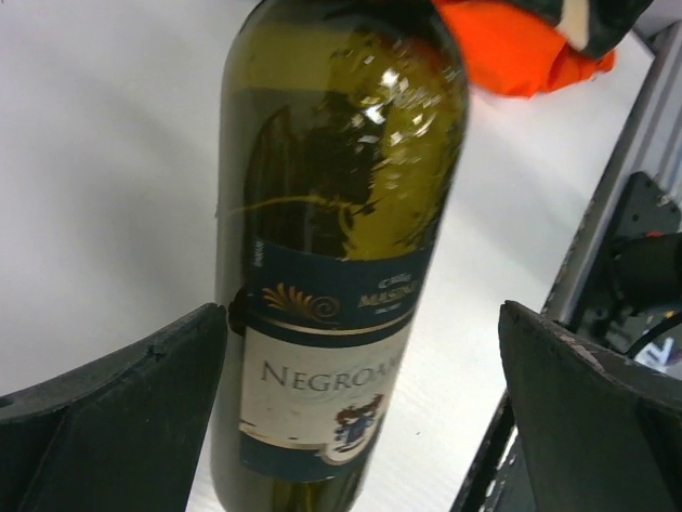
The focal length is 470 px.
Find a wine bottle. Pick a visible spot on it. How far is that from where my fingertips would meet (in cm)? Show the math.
Where the fingertips would meet: at (360, 312), depth ≈ 14.9 cm
Wine bottle: at (344, 83), depth ≈ 11.6 cm
Ahead = object depth − fingertip depth = 11.6 − 14.9 = -3.3 cm
Right of the fingertips ≈ -0.4 cm
Down from the fingertips ≈ -6.1 cm
Distance = √(ahead² + right² + down²) = √((-3.3)² + (-0.4)² + (-6.1)²) = 6.9 cm
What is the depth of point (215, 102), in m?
0.286
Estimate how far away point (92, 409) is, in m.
0.076
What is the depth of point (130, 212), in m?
0.259
